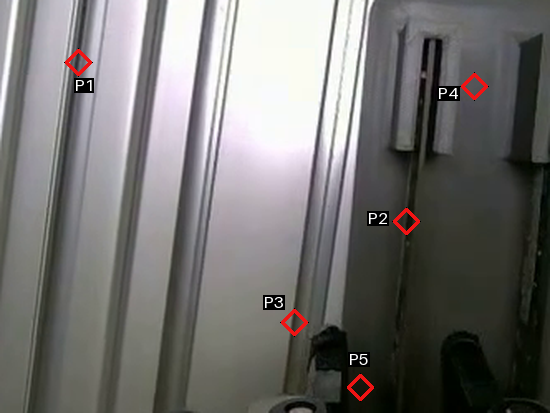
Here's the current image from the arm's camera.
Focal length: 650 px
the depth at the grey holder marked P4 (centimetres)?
approx. 18.5 cm
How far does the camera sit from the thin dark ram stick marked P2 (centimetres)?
approx. 18.9 cm
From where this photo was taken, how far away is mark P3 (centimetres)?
approx. 20.9 cm
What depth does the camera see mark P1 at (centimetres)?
approx. 20.8 cm
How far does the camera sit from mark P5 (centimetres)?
approx. 19.5 cm
